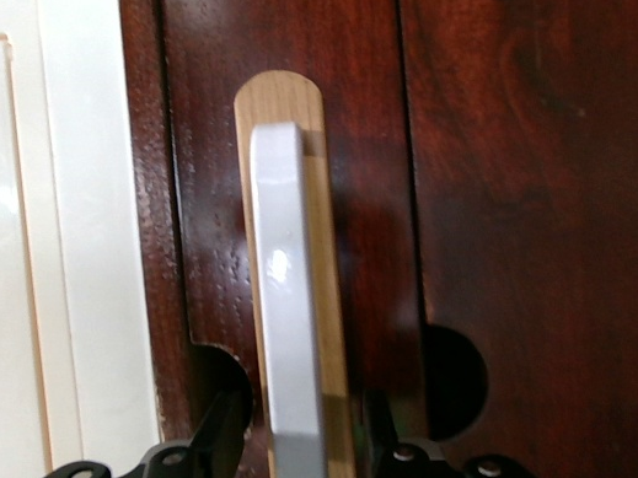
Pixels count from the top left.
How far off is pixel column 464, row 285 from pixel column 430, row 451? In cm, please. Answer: Approximately 5.7 cm.
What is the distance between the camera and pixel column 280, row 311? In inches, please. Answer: Its depth is about 5.1 in.
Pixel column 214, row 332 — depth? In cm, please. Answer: Looks like 16.7 cm.
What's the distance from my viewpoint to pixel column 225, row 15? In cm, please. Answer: That's 16.0 cm.
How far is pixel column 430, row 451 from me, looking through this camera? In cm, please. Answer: The camera is 12.5 cm from pixel column 430, row 451.
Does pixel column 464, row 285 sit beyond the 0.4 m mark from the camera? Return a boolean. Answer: False
